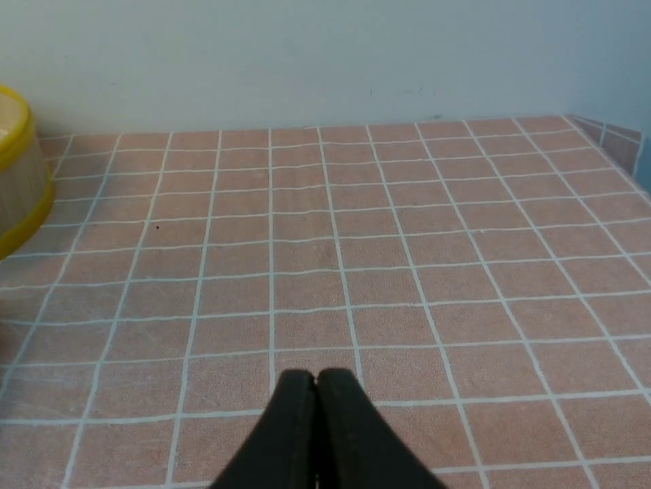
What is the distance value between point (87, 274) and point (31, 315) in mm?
46

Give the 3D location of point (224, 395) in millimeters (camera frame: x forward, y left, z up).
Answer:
(301, 50, -75)

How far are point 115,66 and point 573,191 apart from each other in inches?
15.33

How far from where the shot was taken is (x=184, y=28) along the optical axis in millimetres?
519

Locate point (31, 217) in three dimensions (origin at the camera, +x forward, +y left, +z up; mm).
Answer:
(419, 204, 19)

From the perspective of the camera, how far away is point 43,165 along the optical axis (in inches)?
17.67

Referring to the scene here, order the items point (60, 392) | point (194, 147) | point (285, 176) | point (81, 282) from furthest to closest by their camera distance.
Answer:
point (194, 147) → point (285, 176) → point (81, 282) → point (60, 392)

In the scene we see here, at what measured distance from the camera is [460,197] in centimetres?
46.1

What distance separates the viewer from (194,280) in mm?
380

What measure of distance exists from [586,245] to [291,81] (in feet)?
0.93

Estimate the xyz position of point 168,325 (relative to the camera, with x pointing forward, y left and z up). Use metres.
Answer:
(0.345, 0.089, -0.046)

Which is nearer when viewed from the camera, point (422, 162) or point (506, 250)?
point (506, 250)

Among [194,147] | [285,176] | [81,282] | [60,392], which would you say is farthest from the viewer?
[194,147]

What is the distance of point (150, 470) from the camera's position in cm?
26.5

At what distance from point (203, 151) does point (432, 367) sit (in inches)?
12.12

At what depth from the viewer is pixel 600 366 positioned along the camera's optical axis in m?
0.32

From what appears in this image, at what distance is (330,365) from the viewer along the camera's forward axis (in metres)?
0.32

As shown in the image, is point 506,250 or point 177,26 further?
point 177,26

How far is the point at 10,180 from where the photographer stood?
391 mm

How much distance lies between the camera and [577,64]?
0.55m

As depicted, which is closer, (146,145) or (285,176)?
(285,176)

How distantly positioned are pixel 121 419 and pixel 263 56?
1.153 feet

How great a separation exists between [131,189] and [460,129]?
29.3 cm
